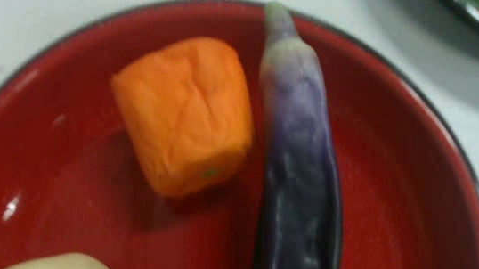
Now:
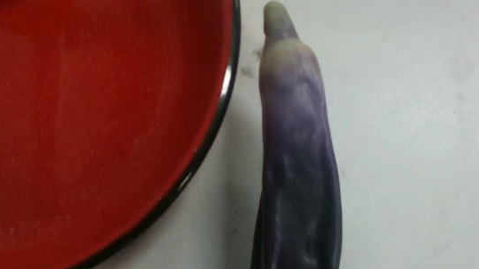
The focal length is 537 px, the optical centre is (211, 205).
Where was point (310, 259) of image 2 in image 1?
moved
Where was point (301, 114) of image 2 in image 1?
moved
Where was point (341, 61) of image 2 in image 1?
out of view
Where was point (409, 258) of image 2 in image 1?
out of view
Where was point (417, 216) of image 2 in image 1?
out of view
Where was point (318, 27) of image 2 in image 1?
out of view
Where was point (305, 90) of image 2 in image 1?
moved
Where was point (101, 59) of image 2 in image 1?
hidden
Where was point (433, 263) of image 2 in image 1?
out of view
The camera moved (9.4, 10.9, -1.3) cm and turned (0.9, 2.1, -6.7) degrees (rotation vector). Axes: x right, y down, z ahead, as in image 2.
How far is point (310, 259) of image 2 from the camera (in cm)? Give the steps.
In image 1: it moved, so can't triangulate
Depth by eye ~ 16.8 cm
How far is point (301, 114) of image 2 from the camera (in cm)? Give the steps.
In image 1: it moved, so can't triangulate
Depth by eye ~ 17.5 cm
